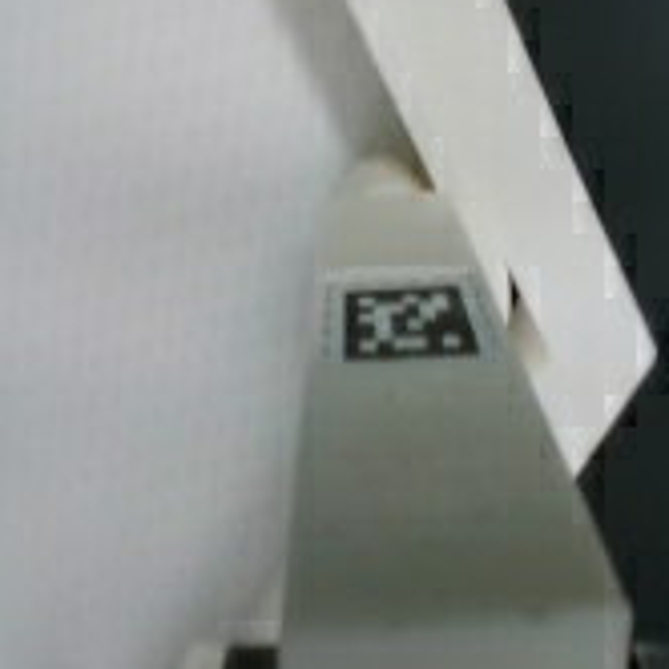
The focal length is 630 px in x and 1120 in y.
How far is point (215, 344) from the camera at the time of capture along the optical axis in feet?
0.597

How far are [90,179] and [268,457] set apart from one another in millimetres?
63

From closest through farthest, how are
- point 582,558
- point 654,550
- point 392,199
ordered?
point 582,558
point 392,199
point 654,550

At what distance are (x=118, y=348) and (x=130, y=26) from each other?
0.162ft

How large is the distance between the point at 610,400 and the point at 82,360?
141 millimetres

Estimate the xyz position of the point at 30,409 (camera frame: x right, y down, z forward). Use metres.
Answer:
(-0.085, 0.012, 0.186)

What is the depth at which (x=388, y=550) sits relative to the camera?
0.067 meters

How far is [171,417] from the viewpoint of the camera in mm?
186

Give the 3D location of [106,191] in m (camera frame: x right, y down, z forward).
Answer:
(-0.060, -0.021, 0.175)

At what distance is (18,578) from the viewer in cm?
19.5

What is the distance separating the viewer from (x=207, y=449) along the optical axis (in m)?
0.187

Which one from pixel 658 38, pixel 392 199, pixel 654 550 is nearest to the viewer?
pixel 392 199

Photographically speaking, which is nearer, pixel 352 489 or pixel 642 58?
pixel 352 489

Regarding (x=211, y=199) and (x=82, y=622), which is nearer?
(x=211, y=199)

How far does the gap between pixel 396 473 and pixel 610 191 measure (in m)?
0.126

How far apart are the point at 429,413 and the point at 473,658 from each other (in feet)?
0.084

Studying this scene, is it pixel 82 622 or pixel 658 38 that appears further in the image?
pixel 82 622

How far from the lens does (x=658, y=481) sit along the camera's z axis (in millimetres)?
190

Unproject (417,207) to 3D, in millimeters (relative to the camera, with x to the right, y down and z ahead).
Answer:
(18, -16, 138)

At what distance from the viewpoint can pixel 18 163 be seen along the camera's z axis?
17.4 cm

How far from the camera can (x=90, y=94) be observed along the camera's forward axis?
171 mm

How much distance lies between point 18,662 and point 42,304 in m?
0.065

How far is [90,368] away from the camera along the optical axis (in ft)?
0.602
